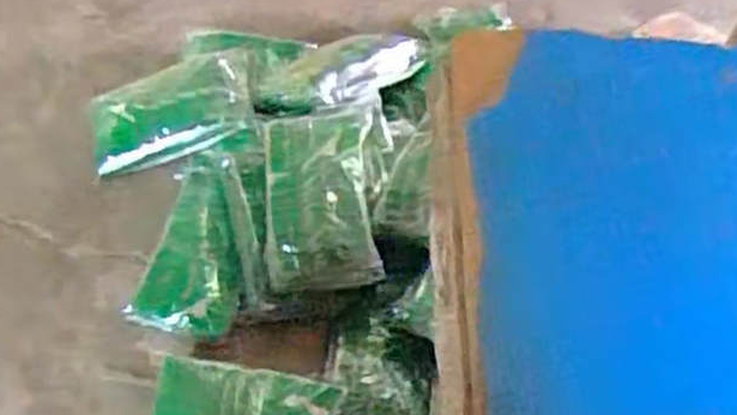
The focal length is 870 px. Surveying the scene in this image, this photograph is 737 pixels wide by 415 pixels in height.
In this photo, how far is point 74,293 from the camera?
1.30 metres

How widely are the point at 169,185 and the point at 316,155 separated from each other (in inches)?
10.33

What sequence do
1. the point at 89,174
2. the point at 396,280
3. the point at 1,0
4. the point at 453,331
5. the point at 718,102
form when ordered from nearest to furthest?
the point at 453,331
the point at 718,102
the point at 396,280
the point at 89,174
the point at 1,0

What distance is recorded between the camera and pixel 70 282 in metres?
1.30

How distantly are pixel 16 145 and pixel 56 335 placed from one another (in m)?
0.34

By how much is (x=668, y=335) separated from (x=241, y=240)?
82.1 centimetres

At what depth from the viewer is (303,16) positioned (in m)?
1.80

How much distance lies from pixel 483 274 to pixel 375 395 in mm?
697

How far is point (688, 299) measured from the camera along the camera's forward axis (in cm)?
54.1

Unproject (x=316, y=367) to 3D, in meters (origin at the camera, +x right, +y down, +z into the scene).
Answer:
(-0.074, 0.226, 1.223)

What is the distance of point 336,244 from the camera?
4.032ft

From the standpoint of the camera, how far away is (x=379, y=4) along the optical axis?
181.9 centimetres

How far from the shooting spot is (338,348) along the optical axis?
4.013 feet

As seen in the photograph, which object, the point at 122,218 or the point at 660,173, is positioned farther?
the point at 122,218

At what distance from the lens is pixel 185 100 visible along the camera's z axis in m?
1.39

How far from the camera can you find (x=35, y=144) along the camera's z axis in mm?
1405

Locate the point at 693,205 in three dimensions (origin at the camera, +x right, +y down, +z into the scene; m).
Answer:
(0.197, 0.000, 0.565)

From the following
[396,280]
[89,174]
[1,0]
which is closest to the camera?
[396,280]

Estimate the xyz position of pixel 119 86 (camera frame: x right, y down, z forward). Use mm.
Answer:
(-423, -205, 1466)

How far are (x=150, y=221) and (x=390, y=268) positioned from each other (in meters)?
0.39

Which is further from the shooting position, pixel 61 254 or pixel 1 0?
pixel 1 0

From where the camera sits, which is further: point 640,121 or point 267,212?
point 267,212

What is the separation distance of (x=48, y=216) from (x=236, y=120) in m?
0.33
